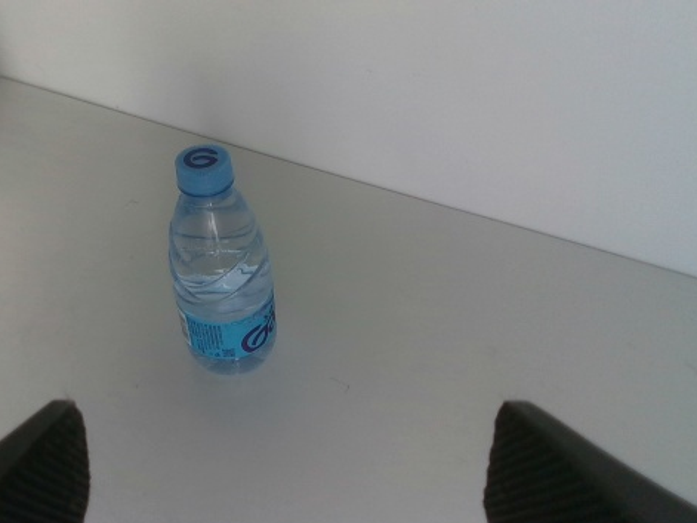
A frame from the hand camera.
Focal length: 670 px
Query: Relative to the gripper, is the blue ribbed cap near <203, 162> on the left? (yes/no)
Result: yes
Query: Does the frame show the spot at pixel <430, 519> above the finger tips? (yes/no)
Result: No.
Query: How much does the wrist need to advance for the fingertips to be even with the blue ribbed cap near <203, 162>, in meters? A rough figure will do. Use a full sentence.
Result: The remaining forward travel before the fingers are even with the blue ribbed cap near <203, 162> is 0.26 meters.
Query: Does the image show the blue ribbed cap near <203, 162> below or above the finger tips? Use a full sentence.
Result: In the image, the blue ribbed cap near <203, 162> is above the finger tips.
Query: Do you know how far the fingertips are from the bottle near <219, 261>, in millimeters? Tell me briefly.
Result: The bottle near <219, 261> sits 279 millimeters from the gripper's fingertips.
